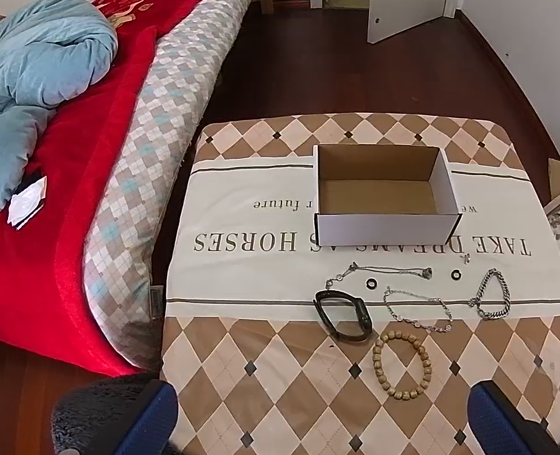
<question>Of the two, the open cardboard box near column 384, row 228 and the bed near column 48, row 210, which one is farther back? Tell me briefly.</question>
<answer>The bed is the more distant one.</answer>
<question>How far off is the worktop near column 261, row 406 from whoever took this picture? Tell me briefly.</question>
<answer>About 14.1 inches.</answer>
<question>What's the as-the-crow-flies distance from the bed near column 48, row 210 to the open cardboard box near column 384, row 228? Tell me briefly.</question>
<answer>Straight line: 20.8 inches.</answer>
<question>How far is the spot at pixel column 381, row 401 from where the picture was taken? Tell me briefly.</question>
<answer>The spot at pixel column 381, row 401 sits about 13.6 inches away.</answer>
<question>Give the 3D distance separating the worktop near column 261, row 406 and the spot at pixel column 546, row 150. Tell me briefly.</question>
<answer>About 55.2 inches apart.</answer>
